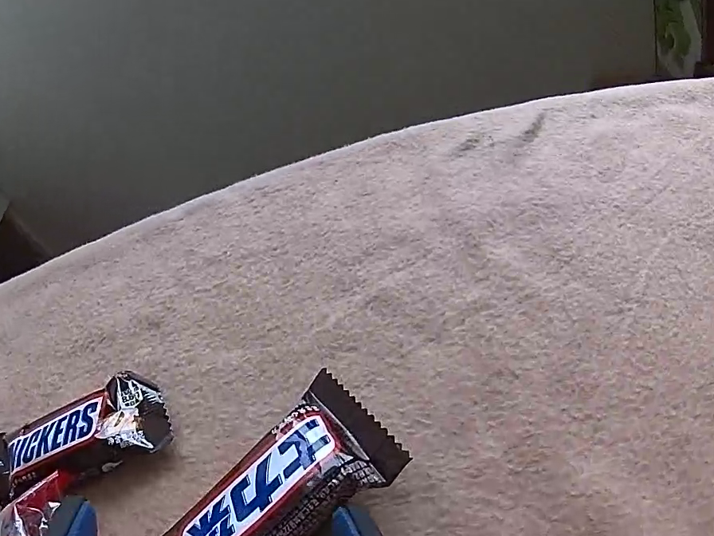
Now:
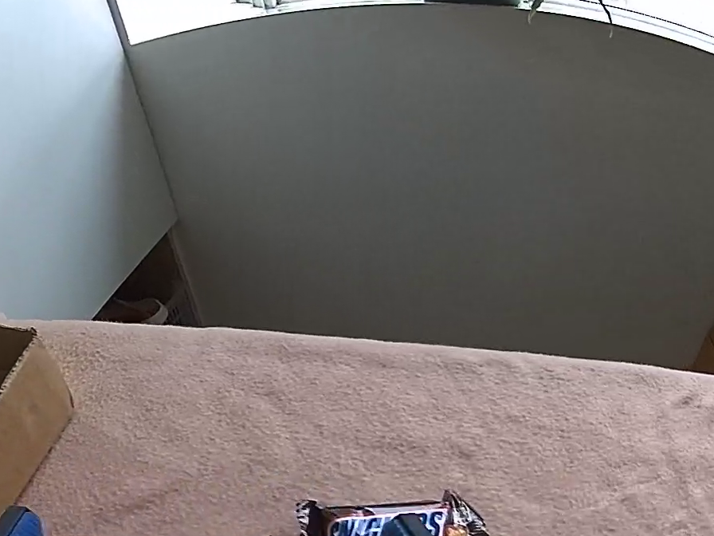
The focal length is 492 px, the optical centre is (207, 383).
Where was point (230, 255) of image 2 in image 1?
[69, 212]
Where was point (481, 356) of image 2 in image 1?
[187, 207]
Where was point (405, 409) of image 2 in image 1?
[99, 302]
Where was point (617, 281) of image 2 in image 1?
[460, 75]
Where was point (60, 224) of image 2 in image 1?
out of view
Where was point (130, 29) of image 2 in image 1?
out of view
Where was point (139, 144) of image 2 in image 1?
out of view
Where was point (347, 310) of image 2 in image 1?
hidden
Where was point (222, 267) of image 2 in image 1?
[68, 226]
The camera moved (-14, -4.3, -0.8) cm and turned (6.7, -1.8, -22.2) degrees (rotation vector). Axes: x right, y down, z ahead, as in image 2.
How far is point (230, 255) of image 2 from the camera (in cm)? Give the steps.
Same point in image 1: (69, 212)
Lens distortion: too large to triangulate
Estimated depth ≈ 82.6 cm
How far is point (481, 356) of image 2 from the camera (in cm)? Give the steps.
Same point in image 1: (187, 207)
Lens distortion: too large to triangulate
Estimated depth ≈ 26.3 cm
